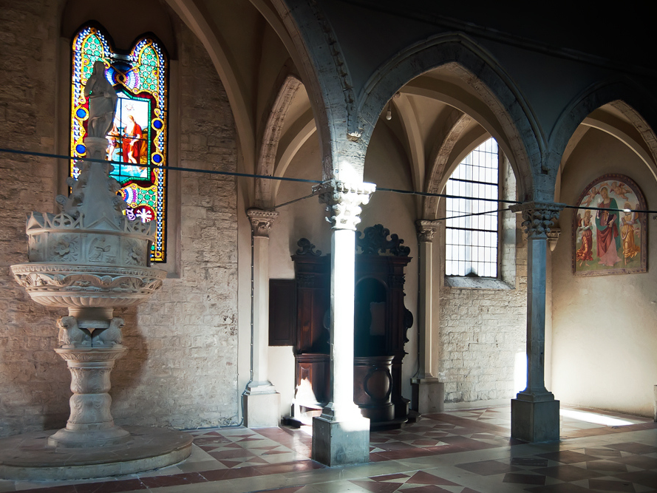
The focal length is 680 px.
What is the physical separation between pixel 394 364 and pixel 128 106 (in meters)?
4.86

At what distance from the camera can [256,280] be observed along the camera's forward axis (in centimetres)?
884

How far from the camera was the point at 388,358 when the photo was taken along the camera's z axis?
904 cm

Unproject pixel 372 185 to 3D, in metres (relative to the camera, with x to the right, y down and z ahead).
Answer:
(0.44, -0.61, 6.68)

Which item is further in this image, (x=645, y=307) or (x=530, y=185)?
(x=645, y=307)

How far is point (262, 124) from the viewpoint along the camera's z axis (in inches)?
338

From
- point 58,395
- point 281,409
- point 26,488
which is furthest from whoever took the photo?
point 281,409

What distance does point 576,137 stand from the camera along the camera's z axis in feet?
36.9

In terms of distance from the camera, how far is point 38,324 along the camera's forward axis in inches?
298

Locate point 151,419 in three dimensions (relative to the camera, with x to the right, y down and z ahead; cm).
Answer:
(-215, 209, 818)

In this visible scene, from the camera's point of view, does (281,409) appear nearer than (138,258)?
No

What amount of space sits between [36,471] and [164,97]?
489cm

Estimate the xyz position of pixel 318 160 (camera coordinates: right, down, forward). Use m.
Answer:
(-0.15, -1.24, 9.77)

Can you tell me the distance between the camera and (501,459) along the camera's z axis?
6911 millimetres

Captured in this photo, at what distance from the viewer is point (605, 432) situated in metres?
8.68

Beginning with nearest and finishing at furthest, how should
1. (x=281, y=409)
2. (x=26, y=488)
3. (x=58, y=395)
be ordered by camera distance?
(x=26, y=488)
(x=58, y=395)
(x=281, y=409)

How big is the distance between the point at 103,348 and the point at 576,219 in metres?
8.23

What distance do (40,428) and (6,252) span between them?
199 centimetres

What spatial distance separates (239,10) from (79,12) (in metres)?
1.96

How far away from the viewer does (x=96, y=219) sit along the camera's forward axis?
606 cm

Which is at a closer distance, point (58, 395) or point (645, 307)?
point (58, 395)

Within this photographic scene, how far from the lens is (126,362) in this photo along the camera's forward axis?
8.06 m
